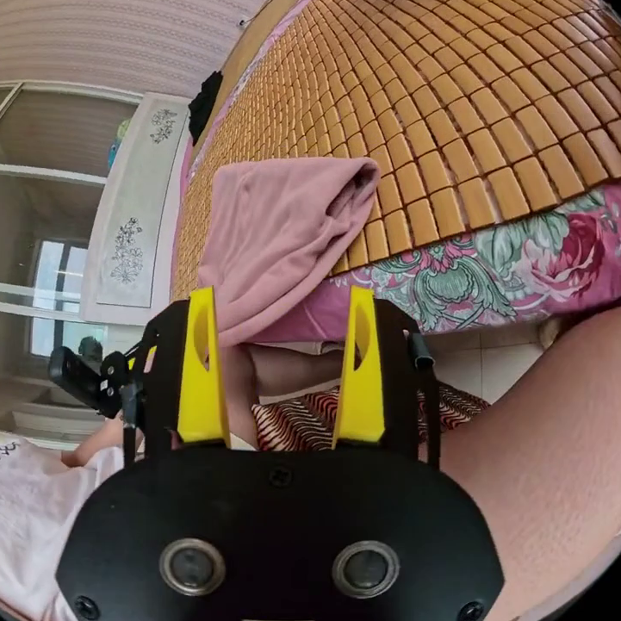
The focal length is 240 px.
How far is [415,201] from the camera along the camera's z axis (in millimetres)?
173

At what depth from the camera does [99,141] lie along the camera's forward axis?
128.6 cm

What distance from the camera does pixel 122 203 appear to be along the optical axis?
3.443 ft

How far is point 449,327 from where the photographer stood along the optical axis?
0.183 m

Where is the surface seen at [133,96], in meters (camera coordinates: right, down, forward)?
(-1.334, -1.630, 1.051)

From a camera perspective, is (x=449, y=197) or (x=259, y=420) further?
(x=259, y=420)

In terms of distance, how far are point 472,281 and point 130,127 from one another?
199.4 cm

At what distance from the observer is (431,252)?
0.171m

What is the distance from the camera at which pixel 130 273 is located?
108.3cm

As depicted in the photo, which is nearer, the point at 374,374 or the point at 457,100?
the point at 374,374

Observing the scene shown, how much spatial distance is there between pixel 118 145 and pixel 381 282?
203.8 centimetres

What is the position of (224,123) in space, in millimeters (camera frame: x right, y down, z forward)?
(-307, -690, 688)

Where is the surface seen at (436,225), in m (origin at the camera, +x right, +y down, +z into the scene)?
(0.096, -0.061, 0.162)

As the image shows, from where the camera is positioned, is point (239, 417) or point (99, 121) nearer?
point (239, 417)

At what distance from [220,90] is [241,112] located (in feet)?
2.600

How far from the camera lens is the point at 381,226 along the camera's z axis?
0.200 meters

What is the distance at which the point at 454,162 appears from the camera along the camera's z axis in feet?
0.477

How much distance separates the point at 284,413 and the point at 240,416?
89 millimetres

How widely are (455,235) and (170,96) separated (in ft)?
7.217

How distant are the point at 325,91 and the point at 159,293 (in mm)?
1293

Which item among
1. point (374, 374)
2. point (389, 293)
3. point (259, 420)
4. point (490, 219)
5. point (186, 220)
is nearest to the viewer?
point (374, 374)

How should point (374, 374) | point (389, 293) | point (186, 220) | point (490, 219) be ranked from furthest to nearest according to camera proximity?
point (186, 220)
point (389, 293)
point (490, 219)
point (374, 374)

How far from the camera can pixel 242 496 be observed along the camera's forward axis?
0.043 metres
